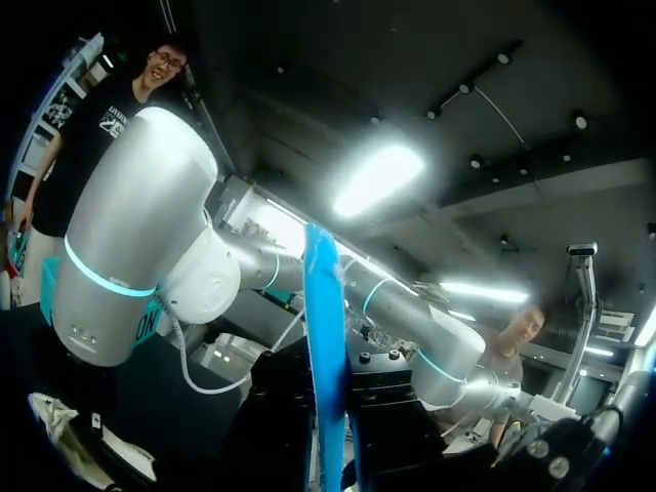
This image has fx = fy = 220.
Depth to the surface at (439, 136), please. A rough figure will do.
1.7 metres

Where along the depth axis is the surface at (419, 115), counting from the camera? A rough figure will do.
1.7 metres

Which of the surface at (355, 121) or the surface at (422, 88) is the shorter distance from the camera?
The surface at (422, 88)

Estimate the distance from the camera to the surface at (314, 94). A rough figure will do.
2.2 metres

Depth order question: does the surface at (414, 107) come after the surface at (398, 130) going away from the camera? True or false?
False

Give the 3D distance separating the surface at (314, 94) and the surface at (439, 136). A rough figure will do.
1.5 metres

